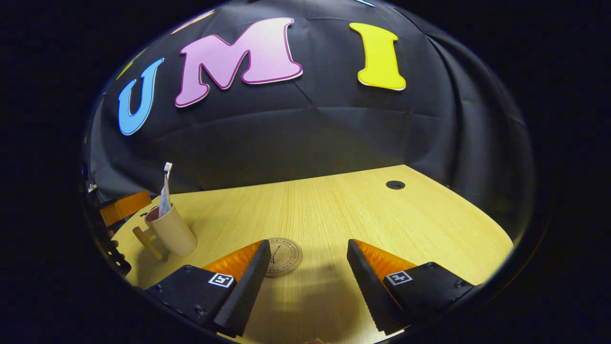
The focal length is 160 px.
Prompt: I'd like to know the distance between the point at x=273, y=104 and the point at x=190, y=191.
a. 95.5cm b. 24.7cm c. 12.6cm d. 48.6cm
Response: d

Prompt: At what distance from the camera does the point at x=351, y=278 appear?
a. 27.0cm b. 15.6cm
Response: b

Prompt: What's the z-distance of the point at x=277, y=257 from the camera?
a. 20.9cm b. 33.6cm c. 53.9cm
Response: a

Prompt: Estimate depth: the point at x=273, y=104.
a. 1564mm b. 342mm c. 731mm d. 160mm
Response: b

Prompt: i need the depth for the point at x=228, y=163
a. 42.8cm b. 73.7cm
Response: a

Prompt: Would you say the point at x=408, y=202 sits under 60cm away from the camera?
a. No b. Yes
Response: b

